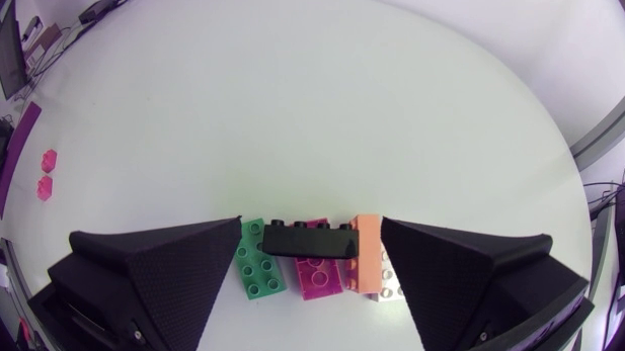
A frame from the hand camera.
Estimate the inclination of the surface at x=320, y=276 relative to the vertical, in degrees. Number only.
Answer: 86
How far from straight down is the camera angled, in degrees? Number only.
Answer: 24
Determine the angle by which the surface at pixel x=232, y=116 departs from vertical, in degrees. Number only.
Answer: 90
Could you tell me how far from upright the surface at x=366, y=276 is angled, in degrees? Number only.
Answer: 88
